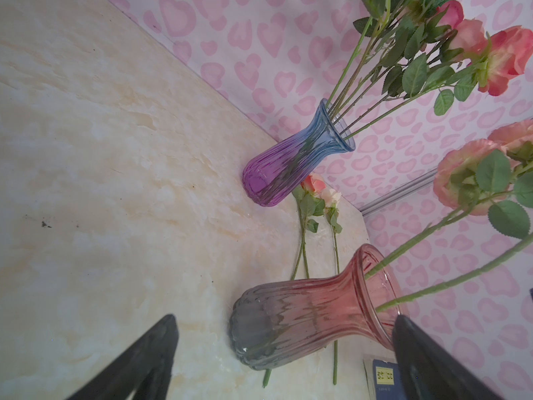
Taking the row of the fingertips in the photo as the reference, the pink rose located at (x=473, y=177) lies above it.
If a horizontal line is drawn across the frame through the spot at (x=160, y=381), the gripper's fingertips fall above it.
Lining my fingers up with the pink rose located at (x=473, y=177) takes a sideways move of 212 mm right.
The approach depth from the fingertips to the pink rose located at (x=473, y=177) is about 166 mm.
